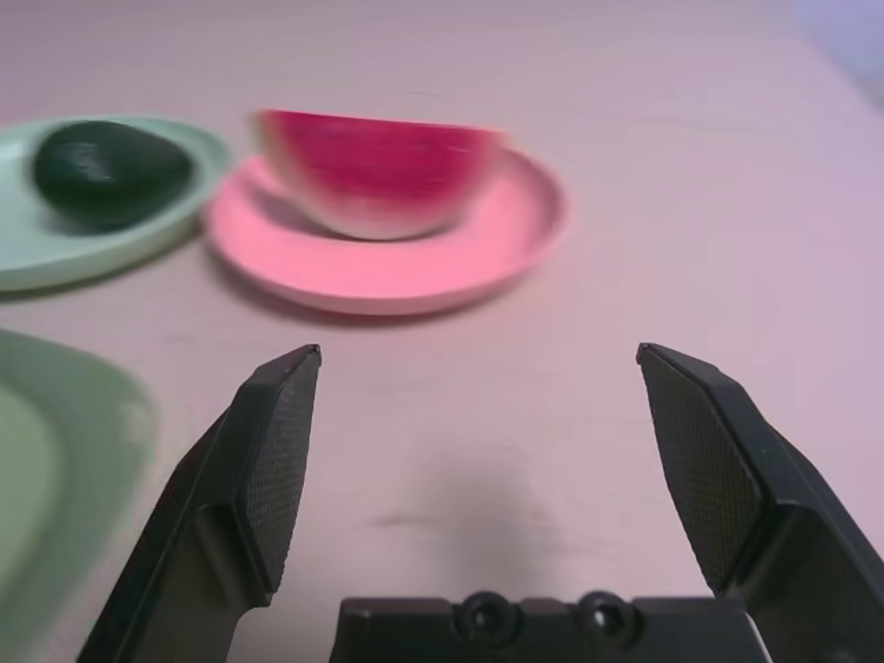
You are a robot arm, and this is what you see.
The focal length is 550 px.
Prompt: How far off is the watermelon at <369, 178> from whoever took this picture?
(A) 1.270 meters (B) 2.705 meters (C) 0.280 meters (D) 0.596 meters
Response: (C)

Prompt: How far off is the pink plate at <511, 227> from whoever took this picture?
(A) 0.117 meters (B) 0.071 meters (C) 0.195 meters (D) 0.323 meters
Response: (D)

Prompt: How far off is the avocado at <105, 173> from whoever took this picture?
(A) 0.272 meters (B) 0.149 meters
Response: (A)

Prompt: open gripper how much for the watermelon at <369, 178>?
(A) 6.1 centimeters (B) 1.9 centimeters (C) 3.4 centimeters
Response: (A)

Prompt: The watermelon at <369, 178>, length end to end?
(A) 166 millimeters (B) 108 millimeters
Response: (B)

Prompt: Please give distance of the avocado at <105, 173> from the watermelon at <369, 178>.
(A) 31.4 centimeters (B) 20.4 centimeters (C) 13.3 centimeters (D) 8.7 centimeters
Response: (C)

